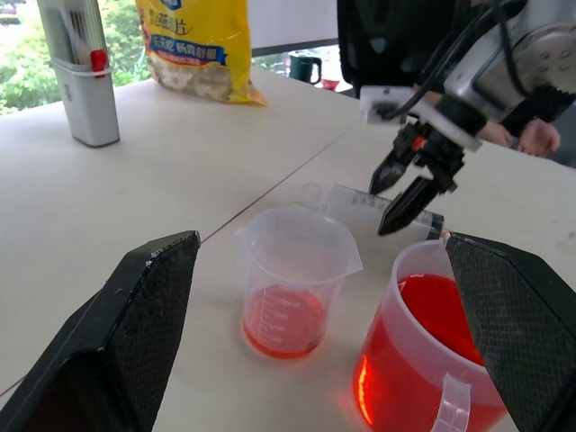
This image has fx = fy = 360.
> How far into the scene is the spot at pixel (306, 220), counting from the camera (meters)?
About 0.253 m.
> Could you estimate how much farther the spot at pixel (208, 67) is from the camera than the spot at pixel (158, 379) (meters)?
About 0.501 m.
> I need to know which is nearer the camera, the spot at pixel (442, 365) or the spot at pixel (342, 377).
The spot at pixel (442, 365).
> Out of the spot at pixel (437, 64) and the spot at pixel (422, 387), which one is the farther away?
The spot at pixel (437, 64).
